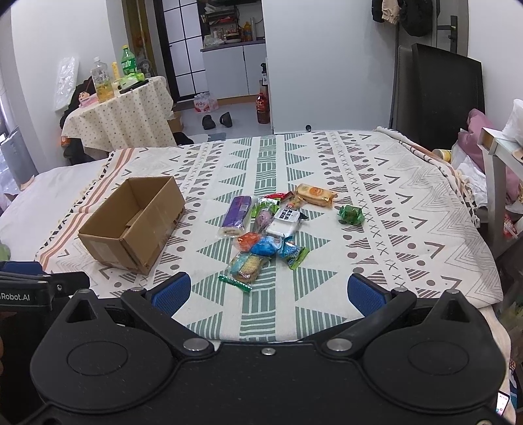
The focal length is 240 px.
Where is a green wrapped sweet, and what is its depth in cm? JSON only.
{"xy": [351, 214], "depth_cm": 45.7}
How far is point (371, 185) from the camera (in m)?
0.564
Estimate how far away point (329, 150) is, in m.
0.712
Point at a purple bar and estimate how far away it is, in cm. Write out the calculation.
Position in the image: (237, 211)
Endpoints: (226, 212), (250, 221)
Apparent size = √((250 - 226)² + (221 - 212)²) = 26 px
Actual size ≈ 5.2 cm
Depth = focal length × actual size / apparent size = 240 × 5.2 / 26 = 48.0 cm
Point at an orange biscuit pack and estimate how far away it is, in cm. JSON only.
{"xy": [315, 193], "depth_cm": 52.9}
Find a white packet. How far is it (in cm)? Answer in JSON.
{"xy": [286, 217], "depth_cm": 46.5}
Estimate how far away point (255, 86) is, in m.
2.612
